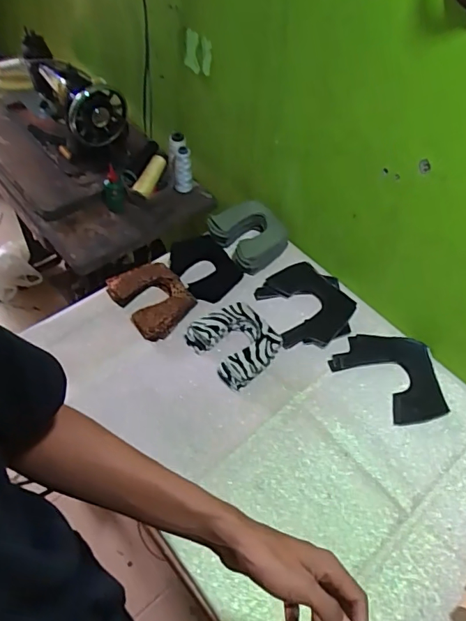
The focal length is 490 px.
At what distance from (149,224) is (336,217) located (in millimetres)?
455

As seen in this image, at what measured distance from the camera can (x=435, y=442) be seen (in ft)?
2.80

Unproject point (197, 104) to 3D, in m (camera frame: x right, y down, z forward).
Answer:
(-0.079, -0.461, 1.096)

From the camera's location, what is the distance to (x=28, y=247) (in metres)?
1.76

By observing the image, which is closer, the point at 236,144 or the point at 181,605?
the point at 236,144

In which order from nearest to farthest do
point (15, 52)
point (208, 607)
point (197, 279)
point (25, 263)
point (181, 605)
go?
1. point (208, 607)
2. point (197, 279)
3. point (15, 52)
4. point (181, 605)
5. point (25, 263)

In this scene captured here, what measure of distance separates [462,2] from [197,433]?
704mm

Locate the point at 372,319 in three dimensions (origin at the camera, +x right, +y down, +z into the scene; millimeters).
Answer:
(284, 19, 995)

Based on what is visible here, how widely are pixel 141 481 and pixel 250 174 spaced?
79.5 cm

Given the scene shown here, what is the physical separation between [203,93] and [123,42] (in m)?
0.30

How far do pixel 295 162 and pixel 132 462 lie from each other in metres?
0.70

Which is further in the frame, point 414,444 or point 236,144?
point 236,144

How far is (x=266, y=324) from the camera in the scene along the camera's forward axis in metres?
0.94

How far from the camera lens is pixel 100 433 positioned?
460mm

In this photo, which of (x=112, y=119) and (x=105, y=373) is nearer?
(x=105, y=373)

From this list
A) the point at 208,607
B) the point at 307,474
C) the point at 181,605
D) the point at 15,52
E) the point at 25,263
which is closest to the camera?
the point at 208,607

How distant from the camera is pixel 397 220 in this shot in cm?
88.1

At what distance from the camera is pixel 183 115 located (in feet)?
3.80

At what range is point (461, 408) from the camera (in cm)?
88.9

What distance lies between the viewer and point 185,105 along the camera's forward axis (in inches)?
44.85

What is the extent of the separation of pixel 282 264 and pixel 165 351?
1.062 feet

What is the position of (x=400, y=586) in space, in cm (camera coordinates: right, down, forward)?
(24.6, 40.4, 71.8)

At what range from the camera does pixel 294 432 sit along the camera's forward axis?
843 mm
